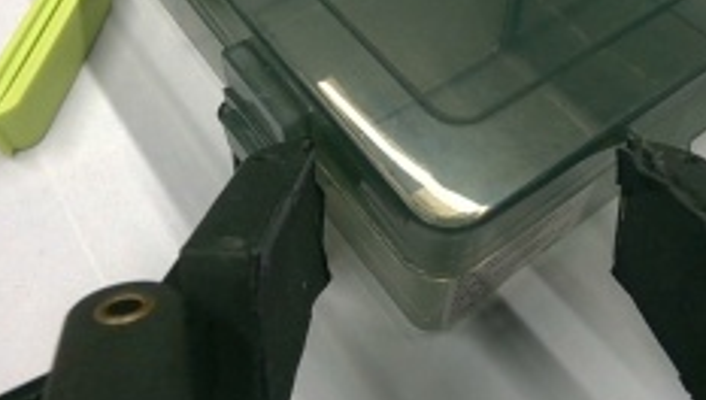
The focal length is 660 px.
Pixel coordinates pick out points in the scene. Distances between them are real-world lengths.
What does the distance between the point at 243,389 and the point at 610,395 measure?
0.254 feet

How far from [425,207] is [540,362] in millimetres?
52

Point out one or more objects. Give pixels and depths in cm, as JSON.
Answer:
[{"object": "lime-green plastic clip", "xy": [43, 43], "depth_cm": 15.3}]

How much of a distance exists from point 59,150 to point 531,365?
111 millimetres

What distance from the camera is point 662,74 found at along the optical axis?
0.095 meters

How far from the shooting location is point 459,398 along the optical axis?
120 mm

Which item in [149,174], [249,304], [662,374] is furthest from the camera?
[149,174]

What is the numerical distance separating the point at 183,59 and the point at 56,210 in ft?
0.155

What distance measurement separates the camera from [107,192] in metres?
0.146

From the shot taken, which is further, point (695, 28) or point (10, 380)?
point (10, 380)

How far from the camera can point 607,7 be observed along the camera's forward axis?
4.68 inches

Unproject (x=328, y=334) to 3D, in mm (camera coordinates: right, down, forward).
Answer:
(-4, 25, 128)

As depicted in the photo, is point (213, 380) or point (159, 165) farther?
point (159, 165)

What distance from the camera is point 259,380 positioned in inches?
2.75

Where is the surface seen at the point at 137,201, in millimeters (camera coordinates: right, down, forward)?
(-45, 0, 145)

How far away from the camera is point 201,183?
147 millimetres

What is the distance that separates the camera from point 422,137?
0.309 feet

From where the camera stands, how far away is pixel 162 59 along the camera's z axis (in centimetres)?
16.6
